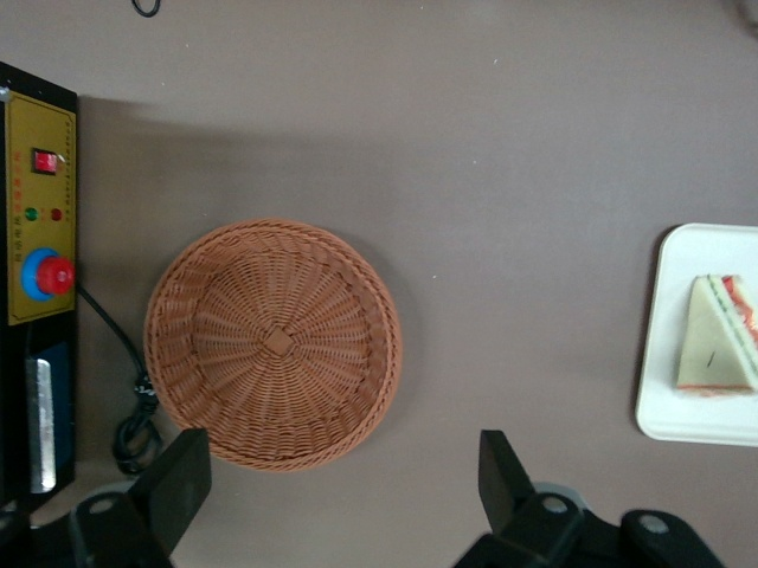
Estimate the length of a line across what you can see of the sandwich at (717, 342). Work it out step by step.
True size ≈ 13.8 cm
Edge pixels: (717, 276), (717, 393)
Size in the image = 393 - 276 = 117 px
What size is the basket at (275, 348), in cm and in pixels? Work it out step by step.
True size ≈ 29.0 cm
Edge pixels: (145, 344), (400, 344)
Size in the image = 400 - 145 = 255 px
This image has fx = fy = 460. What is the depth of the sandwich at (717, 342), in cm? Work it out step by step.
Distance = focal length × true size / size in the image = 460 × 13.8 / 117 = 54.3 cm
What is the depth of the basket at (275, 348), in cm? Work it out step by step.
Distance = focal length × true size / size in the image = 460 × 29.0 / 255 = 52.3 cm
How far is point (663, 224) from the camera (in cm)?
53.8
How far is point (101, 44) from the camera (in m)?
0.529
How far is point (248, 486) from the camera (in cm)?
60.0
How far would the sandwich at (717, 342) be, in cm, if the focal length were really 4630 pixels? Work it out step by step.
Distance = focal length × true size / size in the image = 4630 × 13.8 / 117 = 546.1 cm
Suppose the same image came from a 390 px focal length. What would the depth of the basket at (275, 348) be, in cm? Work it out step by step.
Distance = focal length × true size / size in the image = 390 × 29.0 / 255 = 44.4 cm
